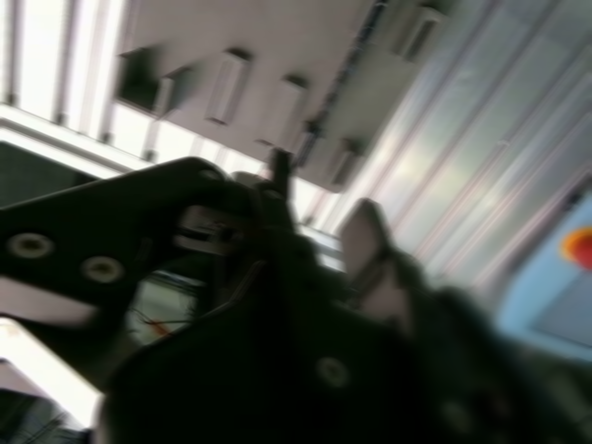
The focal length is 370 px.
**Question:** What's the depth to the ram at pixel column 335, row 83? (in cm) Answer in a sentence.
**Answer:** The ram at pixel column 335, row 83 is at a depth of 28.4 cm.

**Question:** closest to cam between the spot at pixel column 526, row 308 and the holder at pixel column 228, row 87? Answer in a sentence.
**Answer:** Between the holder at pixel column 228, row 87 and the spot at pixel column 526, row 308, the nearer to the camera turns out to be the holder at pixel column 228, row 87.

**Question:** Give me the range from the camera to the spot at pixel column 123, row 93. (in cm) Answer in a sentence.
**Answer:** The spot at pixel column 123, row 93 has a depth from the camera of 26.6 cm.

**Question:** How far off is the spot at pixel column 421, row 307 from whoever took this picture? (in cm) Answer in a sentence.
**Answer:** From the viewpoint of this photo, the spot at pixel column 421, row 307 is 9.8 cm away.

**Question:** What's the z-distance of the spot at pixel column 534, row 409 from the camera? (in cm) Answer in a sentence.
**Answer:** The picture puts the spot at pixel column 534, row 409 at a depth of 8.6 cm.

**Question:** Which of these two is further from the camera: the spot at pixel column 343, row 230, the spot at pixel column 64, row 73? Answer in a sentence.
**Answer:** Of the spot at pixel column 343, row 230 and the spot at pixel column 64, row 73, the one sitting further away is the spot at pixel column 64, row 73.

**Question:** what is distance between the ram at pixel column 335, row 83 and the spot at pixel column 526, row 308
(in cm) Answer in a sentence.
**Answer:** The ram at pixel column 335, row 83 and the spot at pixel column 526, row 308 are 28.9 cm apart.

